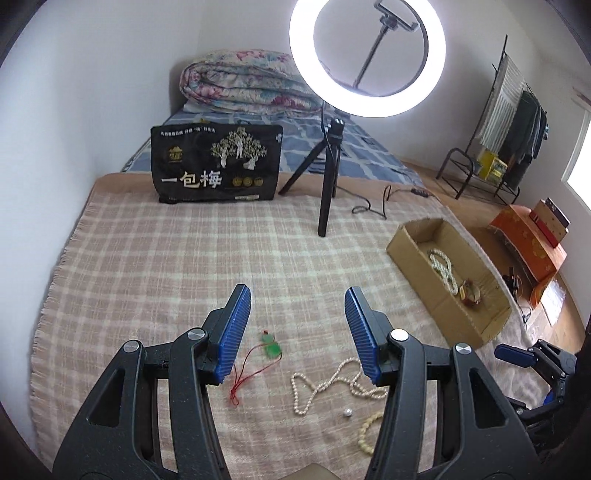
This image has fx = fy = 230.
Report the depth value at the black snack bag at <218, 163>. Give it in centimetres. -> 36.7 cm.
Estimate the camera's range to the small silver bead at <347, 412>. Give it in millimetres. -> 188 mm.
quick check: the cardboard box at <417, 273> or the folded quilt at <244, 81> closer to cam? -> The cardboard box.
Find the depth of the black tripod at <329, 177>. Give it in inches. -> 14.9 in.
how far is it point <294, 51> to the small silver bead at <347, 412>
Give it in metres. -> 0.443 m.
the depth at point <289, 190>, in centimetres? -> 48.5 cm.
